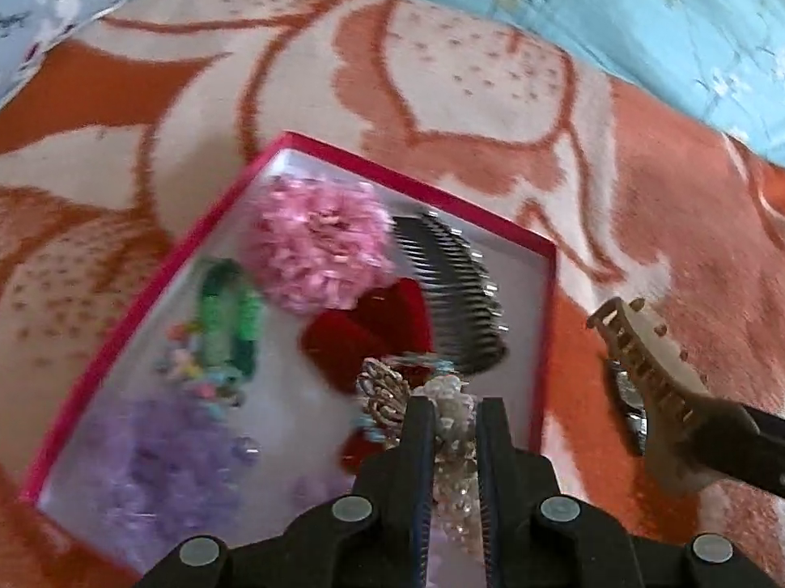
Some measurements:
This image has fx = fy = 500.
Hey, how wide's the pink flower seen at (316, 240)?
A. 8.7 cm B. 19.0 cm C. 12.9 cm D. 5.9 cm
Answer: A.
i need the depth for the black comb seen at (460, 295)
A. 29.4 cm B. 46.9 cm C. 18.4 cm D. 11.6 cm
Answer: A.
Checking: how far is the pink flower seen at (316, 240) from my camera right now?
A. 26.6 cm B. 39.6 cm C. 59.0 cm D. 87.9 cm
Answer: A.
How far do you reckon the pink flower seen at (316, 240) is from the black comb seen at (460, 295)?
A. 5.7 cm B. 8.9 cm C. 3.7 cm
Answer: B.
